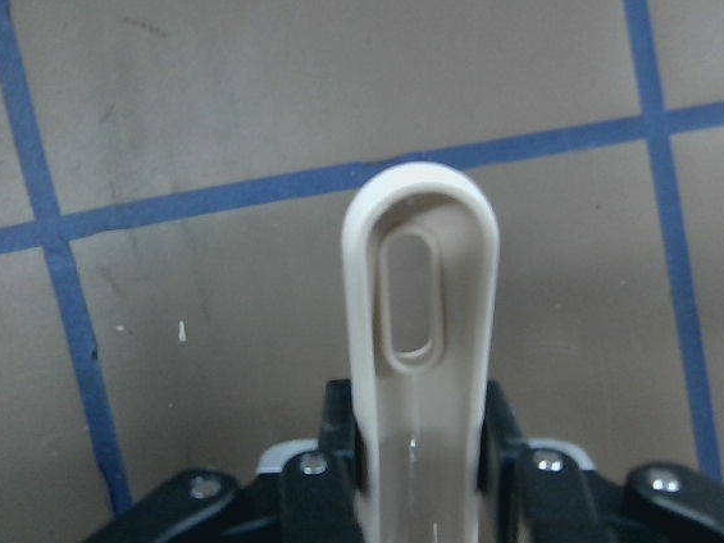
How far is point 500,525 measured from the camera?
12.5 centimetres

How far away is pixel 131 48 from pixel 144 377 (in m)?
0.126

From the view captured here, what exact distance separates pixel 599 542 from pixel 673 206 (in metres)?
0.193

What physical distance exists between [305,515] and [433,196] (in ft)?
0.222

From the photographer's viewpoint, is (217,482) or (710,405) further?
(710,405)

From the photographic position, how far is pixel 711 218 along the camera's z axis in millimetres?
238

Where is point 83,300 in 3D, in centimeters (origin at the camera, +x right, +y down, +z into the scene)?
(-10.7, 1.1, 23.3)

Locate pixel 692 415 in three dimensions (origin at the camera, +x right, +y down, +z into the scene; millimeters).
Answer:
(135, 59, 243)

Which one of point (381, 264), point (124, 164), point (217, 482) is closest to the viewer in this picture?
point (217, 482)

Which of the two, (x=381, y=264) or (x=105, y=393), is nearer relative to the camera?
(x=381, y=264)

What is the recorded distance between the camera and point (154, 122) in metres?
0.229

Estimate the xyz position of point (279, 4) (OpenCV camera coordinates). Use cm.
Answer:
(-3.1, -10.2, 22.7)

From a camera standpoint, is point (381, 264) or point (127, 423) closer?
point (381, 264)

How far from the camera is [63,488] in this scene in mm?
238

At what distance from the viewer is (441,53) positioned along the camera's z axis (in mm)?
230

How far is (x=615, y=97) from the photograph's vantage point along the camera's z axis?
23.3 centimetres

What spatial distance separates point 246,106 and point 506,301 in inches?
4.98

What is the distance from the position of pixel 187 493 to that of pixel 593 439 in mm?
190

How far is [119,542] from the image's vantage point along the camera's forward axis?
0.295 ft

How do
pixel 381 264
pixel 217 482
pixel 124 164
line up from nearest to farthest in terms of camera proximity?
pixel 217 482 < pixel 381 264 < pixel 124 164

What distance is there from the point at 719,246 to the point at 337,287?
155mm

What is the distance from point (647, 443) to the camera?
0.243 m

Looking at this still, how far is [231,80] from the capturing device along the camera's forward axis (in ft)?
0.750
